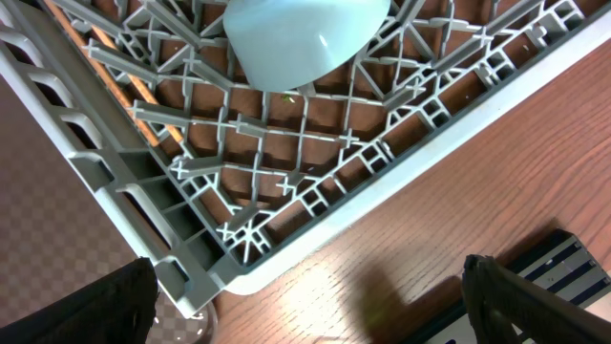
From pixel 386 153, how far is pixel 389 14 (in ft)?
0.396

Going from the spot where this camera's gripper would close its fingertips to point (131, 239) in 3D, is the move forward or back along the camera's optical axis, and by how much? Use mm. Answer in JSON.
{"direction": "forward", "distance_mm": 118}

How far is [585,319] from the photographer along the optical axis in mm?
60

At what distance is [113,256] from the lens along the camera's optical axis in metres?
0.320

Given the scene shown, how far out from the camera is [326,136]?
0.282m

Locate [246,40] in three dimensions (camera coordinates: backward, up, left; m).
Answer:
(-0.201, 0.085, 0.036)

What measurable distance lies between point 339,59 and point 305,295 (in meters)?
0.227

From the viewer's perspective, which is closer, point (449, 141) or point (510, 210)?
point (449, 141)

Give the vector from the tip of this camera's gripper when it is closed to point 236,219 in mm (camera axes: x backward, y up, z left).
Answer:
(-142, -2, 51)

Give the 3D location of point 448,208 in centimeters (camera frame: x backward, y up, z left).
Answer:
(-29.2, -3.6, -13.8)

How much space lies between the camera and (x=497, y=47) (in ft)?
0.853

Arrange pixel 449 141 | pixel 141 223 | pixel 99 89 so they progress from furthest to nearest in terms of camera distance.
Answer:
pixel 99 89 → pixel 449 141 → pixel 141 223

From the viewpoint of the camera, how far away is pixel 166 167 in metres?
0.294

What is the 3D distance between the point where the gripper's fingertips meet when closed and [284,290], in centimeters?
23.2

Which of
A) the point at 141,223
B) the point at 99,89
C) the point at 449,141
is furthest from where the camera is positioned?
the point at 99,89

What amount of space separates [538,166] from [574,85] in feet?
0.254

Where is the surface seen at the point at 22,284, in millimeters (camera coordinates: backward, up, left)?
(-330, -122, 301)

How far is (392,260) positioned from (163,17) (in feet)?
0.951

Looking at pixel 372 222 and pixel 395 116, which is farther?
pixel 372 222

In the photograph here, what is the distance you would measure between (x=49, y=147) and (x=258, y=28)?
0.900 feet

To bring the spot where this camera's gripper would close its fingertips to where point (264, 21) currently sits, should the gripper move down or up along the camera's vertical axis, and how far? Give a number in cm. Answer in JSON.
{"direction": "up", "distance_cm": 12.6}

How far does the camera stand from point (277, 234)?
0.303 m

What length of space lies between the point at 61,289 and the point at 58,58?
0.773ft

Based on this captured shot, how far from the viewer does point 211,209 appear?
30.4cm

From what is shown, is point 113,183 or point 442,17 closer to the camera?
point 113,183

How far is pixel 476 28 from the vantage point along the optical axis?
0.256 meters

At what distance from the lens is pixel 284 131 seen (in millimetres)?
287
